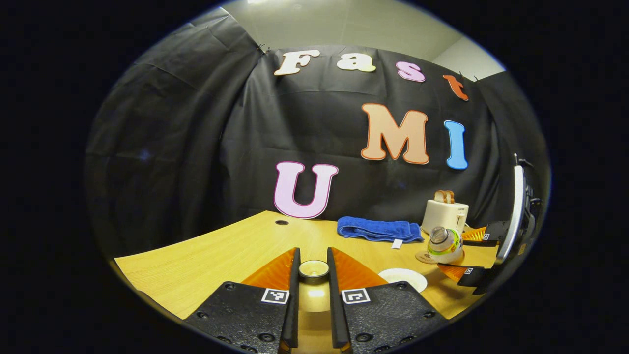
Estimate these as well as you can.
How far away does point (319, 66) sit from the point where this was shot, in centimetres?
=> Roughly 74.6 centimetres.
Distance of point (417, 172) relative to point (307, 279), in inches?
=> Roughly 27.3 inches in a straight line.
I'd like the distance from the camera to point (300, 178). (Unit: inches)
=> Roughly 29.7 inches.
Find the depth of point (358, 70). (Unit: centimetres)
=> 69.8 centimetres.
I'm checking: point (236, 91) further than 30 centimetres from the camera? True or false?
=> true
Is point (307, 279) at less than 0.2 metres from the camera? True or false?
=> true
